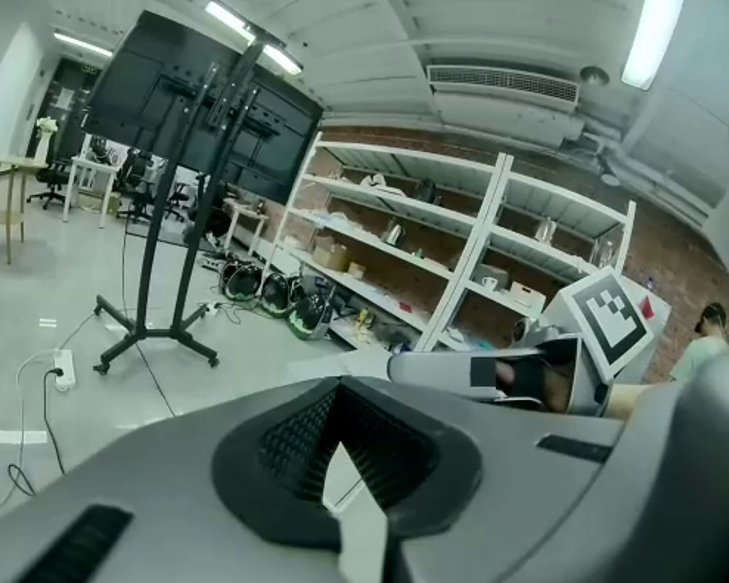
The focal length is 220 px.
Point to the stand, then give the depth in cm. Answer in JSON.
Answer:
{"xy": [188, 261], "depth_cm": 91.0}

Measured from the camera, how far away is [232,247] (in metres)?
3.49

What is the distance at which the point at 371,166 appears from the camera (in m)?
2.51

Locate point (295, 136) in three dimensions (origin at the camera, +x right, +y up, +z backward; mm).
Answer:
(-389, 924, -1108)

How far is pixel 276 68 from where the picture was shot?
6.839 ft

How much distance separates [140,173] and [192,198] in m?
1.46

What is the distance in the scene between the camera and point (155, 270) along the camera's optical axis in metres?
1.60

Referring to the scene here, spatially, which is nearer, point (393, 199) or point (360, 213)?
point (393, 199)

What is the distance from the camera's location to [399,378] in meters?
0.16

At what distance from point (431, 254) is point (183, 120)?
91.49 inches

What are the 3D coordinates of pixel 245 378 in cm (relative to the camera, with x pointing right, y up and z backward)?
(-67.9, -52.5, -116.2)

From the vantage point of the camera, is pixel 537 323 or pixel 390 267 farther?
pixel 390 267

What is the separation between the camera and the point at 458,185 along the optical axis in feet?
6.80

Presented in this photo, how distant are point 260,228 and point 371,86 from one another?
2798 millimetres

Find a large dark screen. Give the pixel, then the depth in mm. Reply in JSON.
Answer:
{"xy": [199, 105], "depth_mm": 628}

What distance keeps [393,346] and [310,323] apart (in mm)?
841

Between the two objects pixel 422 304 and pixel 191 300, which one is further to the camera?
pixel 422 304

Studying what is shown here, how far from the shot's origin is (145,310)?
824 mm

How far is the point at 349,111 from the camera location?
9.574 ft
